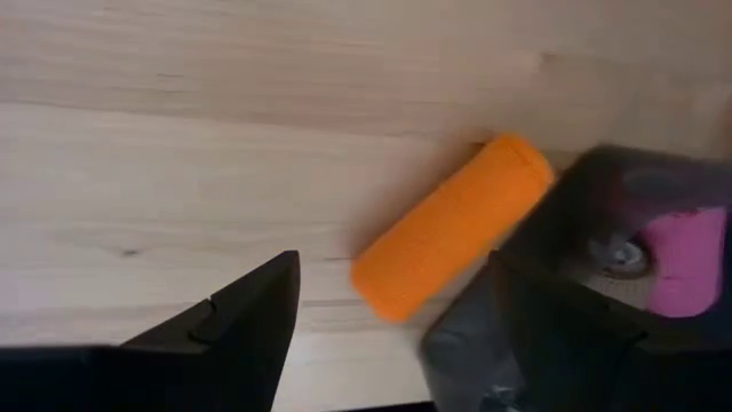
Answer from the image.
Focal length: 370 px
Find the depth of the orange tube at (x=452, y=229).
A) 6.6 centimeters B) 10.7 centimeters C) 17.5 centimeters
C
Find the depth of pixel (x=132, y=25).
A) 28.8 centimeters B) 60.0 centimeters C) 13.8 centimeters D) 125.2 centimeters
C
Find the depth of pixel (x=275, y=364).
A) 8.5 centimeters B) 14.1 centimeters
A
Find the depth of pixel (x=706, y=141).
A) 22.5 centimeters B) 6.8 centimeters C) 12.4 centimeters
A
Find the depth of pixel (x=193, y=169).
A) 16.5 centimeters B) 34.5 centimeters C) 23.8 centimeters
A
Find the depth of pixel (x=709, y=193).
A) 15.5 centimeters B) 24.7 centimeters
A
